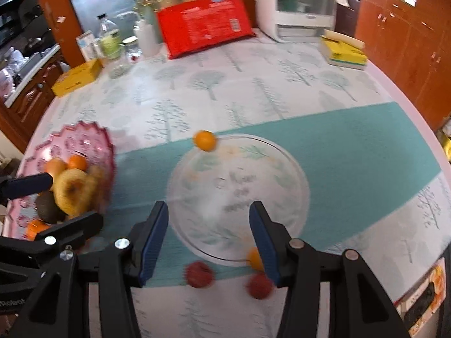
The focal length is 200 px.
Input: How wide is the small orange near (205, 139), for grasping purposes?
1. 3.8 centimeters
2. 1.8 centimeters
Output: 1
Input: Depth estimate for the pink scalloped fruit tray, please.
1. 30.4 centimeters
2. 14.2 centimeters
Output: 1
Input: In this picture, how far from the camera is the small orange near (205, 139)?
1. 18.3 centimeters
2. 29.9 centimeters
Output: 2
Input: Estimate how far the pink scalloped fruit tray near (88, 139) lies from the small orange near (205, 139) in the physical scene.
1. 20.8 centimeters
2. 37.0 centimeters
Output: 1
